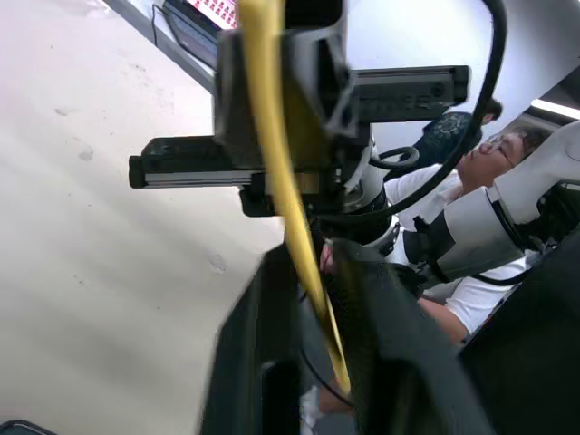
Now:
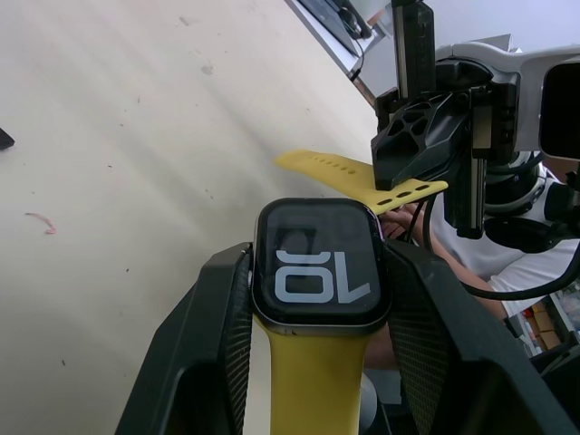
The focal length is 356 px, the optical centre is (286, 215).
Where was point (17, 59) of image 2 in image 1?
out of view
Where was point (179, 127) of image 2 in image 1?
[47, 220]
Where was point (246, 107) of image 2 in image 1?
hidden
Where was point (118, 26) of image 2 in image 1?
out of view
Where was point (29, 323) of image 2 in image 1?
out of view
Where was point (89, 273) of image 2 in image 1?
out of view
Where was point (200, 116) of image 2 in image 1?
[74, 204]
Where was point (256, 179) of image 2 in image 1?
[138, 256]
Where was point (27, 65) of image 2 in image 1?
out of view
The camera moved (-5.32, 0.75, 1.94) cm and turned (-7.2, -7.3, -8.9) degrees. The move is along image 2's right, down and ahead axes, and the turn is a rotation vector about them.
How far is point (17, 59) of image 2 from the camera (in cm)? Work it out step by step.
In image 1: out of view, so can't triangulate
Depth by eye ≈ 16.5 cm
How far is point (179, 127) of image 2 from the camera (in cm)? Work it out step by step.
In image 1: (47, 220)
Lens distortion: small
Without the rotation = (47, 220) rotated by (7.2, 7.3, 8.9) degrees = (111, 145)
Parallax in x = 111 - 179 = -68 px
Pixels from centre = 111 - 286 = -175 px
Depth = (focal length * move right - pixels from centre * move ahead) / parallax = (356 * (-5.32) - (-175) * 1.94) / (-68) = (-1893.92 - (-339.5)) / (-68) = -1554.42 / (-68) = 22.9 cm
